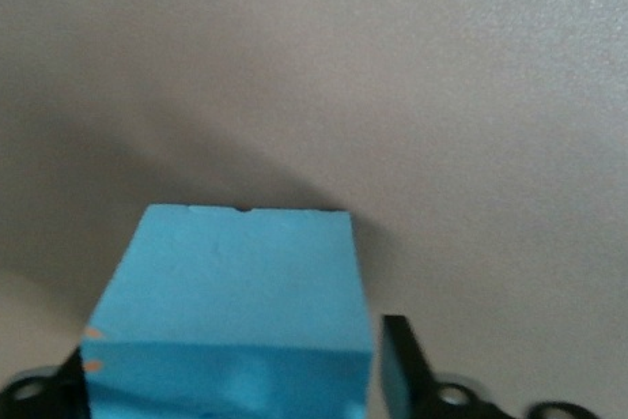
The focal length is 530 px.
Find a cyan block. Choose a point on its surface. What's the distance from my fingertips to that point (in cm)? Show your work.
Where the fingertips would meet: at (256, 349), depth ≈ 16.4 cm
Cyan block: at (226, 348), depth ≈ 10.2 cm
Ahead = object depth − fingertip depth = 10.2 − 16.4 = -6.2 cm
Right of the fingertips ≈ -0.2 cm
Down from the fingertips ≈ -2.4 cm
Straight-line distance = √(ahead² + right² + down²) = √((-6.2)² + (-0.2)² + (-2.4)²) = 6.7 cm
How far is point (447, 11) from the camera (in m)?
0.14
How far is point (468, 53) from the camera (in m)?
0.14
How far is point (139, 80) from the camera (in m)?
0.14
